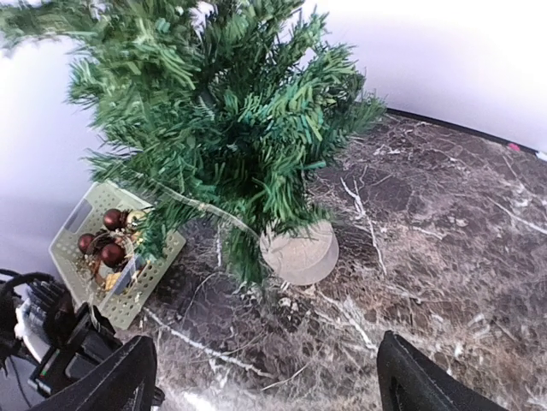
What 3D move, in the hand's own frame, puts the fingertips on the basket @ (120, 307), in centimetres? The TCP reaches the basket @ (120, 307) after a tool-frame translation of 22.9 centimeters left, 23.0 centimeters down and 23.2 centimeters forward.
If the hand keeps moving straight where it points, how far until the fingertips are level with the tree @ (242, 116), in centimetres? About 12.6 centimeters, forward only.
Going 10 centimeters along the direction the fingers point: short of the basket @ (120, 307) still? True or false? true
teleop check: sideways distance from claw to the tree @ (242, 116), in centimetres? Should be 1.6 centimeters left.
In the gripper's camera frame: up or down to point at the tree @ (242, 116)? Shift up, then it points at the tree @ (242, 116).
